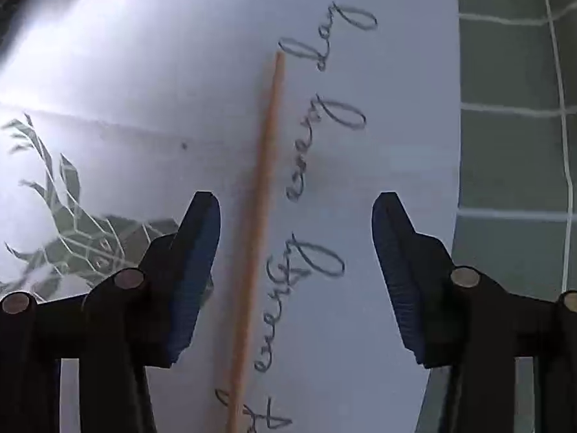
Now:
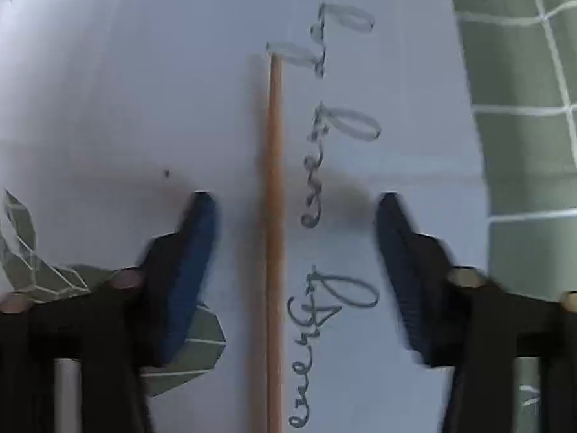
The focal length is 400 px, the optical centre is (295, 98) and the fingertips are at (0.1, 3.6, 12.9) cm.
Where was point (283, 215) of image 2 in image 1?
[272, 188]
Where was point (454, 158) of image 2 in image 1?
[437, 151]
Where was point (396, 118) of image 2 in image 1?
[385, 111]
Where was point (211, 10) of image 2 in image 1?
[234, 9]
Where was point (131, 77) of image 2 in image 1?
[164, 65]
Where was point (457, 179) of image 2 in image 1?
[434, 170]
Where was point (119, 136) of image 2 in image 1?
[151, 114]
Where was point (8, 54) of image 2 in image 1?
[67, 43]
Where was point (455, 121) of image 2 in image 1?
[443, 117]
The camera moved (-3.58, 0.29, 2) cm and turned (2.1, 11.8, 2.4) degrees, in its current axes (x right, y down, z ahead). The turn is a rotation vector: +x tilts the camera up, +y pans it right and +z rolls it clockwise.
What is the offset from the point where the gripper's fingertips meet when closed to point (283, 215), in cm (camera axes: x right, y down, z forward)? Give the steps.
Match in image 1: (272, 188)
Lens distortion: small
With the camera's turn undone = (272, 188) rotated by (-2.1, -11.8, -2.4) degrees = (191, 210)
Shift in x = 191 - 283 = -92 px
Pixels from centre = 191 - 295 = -104 px
Depth = (focal length · move right - pixels from centre · move ahead) / shift = (400 · (-3.58) - (-104) · 2) / (-92) = (-1432 - (-208)) / (-92) = -1224 / (-92) = 13.3 cm
Right of the camera = (x - centre x) · depth / focal length = (283 - 295) · 13.3 / 400 = -0.4 cm
Down from the camera = (y - centre y) · depth / focal length = (215 - 98) · 13.3 / 400 = 3.9 cm
From the fingertips = (right, down, depth) - fingertips = (-0.4, 3.9, 13.3) - (0.1, 3.6, 12.9) = (-0.5, 0.3, 0.4) cm
Between the fingers? yes
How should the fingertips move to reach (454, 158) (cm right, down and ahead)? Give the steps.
Match in image 1: (437, 151)
Lens distortion: small
With the camera's turn undone = (437, 151) rotated by (-2.1, -11.8, -2.4) degrees = (352, 159)
Shift in x = 352 - 454 = -102 px
Pixels from centre = 352 - 295 = 57 px
Depth = (focal length · move right - pixels from centre · move ahead) / shift = (400 · (-3.58) - 57 · 2) / (-102) = (-1432 - 114) / (-102) = -1546 / (-102) = 15.2 cm
Right of the camera ≈ 6.4 cm
Down from the camera ≈ 2.4 cm
From the fingertips = (right, down, depth) - fingertips = (6.4, 2.4, 15.2) - (0.1, 3.6, 12.9) = (6.3, -1.2, 2.3) cm
Between the fingers? no
